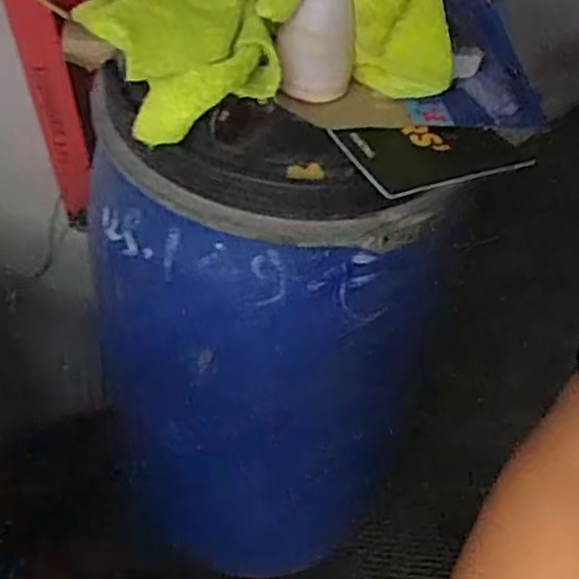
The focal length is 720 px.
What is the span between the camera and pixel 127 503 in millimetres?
1287

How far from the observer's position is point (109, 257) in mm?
804

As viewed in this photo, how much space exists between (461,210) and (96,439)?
0.809m

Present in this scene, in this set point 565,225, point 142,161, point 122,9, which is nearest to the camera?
point 122,9

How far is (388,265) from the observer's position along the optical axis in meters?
0.728

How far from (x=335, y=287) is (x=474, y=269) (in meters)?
0.166

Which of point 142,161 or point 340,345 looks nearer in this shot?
point 142,161

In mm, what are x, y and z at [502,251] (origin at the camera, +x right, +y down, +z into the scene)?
(234, -42, 776)

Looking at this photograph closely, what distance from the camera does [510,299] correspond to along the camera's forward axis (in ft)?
2.739

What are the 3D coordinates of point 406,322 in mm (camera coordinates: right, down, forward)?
(132, 38, 810)

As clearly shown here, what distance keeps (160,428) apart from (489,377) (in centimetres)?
43.3

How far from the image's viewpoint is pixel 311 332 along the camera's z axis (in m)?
0.783

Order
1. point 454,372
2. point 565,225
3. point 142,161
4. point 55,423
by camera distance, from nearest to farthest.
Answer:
1. point 142,161
2. point 565,225
3. point 454,372
4. point 55,423

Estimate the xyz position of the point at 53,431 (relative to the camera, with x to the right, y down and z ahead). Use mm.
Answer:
(-381, 228, 1200)

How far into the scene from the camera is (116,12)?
61.1 centimetres

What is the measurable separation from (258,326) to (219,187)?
0.569ft

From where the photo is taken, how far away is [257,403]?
0.875 meters

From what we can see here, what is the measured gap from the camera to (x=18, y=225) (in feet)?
3.787

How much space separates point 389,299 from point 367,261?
73 millimetres

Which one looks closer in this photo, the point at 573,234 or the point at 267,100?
the point at 267,100

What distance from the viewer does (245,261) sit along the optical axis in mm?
701

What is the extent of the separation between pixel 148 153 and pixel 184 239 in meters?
0.091

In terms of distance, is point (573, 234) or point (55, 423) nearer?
point (573, 234)
